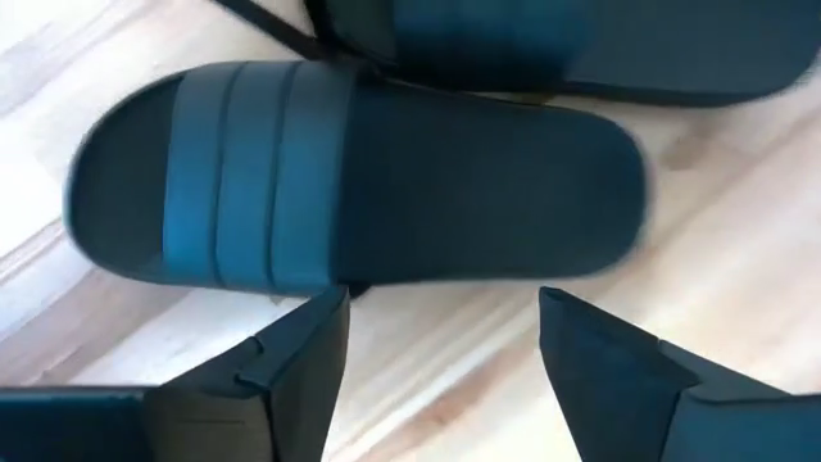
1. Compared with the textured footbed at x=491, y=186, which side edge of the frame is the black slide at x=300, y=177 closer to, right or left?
left
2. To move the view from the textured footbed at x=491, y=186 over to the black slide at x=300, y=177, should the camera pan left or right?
left
